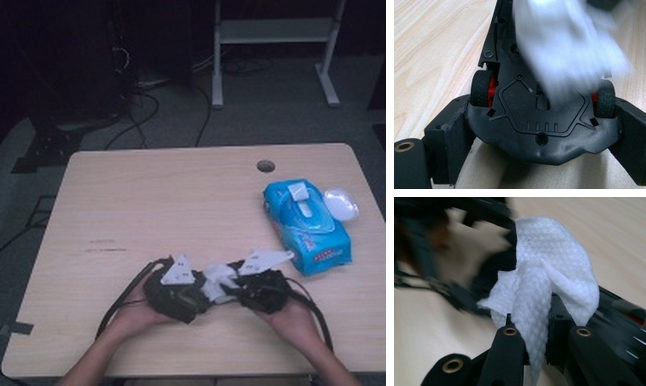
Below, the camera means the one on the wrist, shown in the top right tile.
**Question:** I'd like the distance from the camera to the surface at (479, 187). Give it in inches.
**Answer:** Somewhere near 3.9in.

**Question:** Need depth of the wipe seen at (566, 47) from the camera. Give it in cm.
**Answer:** Approximately 6.5cm.

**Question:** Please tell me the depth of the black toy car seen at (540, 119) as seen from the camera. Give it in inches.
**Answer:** 2.8in or so.

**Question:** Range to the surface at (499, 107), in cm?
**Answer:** 7.6cm from the camera.

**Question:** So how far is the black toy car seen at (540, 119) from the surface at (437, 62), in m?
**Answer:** Somewhere around 0.108m.

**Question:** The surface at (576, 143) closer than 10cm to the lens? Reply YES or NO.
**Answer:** YES

